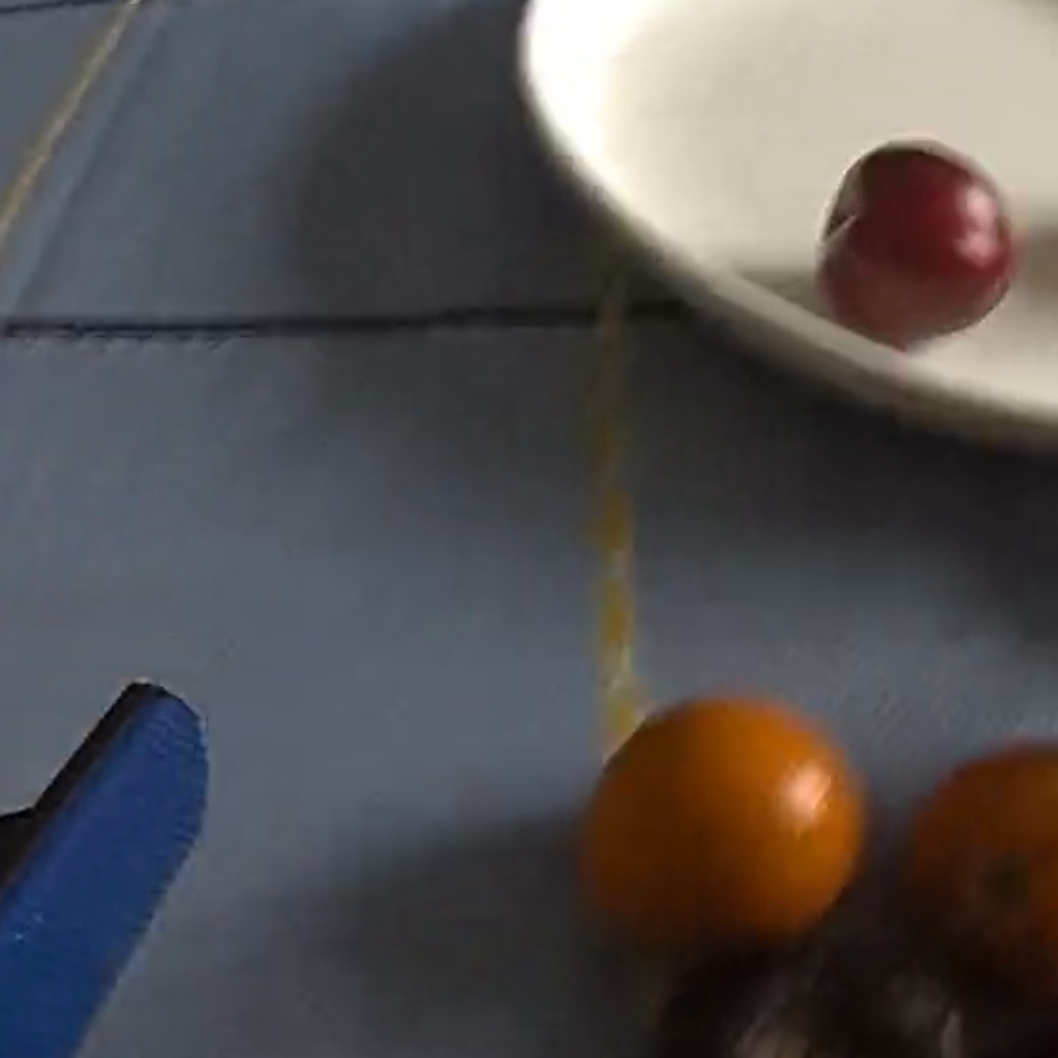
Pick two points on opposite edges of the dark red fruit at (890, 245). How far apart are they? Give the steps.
Actual size ≈ 4.0 cm
Endpoints: (821, 245), (1013, 245)
Apparent size = 1013 − 821 = 192 px
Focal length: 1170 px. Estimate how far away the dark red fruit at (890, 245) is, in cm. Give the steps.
Distance = focal length × actual size / apparent size = 1170 × 4.0 / 192 = 24.4 cm
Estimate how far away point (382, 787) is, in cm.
17.9
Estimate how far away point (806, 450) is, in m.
0.235
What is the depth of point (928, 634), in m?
0.206
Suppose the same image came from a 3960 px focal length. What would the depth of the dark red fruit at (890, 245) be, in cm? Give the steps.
Distance = focal length × actual size / apparent size = 3960 × 4.0 / 192 = 82.5 cm
